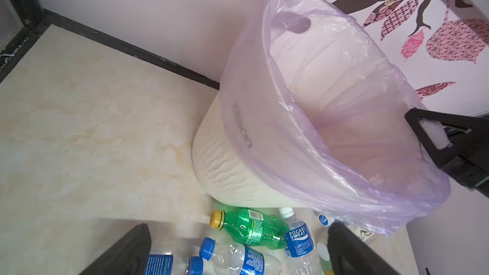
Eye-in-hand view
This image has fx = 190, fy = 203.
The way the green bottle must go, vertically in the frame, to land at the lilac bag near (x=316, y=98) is up.
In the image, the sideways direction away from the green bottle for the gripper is left.
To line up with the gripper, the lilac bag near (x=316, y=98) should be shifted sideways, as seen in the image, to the left.
